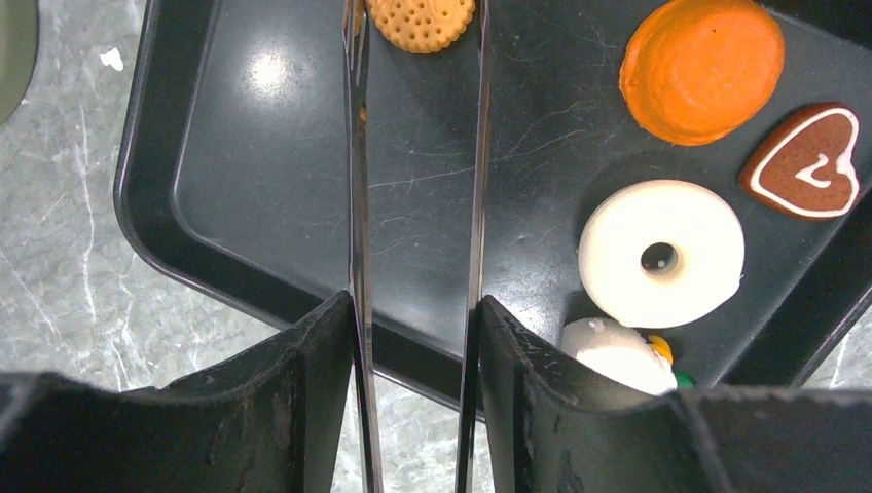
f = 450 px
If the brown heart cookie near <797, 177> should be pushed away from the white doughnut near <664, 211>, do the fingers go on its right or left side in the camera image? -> left
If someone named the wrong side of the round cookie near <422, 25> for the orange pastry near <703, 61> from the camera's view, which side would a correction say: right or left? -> right
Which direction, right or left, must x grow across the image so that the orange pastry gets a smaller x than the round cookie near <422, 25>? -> left
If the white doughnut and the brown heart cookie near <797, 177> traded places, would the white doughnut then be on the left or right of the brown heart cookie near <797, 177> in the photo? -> right
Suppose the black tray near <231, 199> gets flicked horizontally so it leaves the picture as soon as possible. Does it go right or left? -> left
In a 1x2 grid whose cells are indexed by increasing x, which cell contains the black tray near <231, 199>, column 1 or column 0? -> column 0
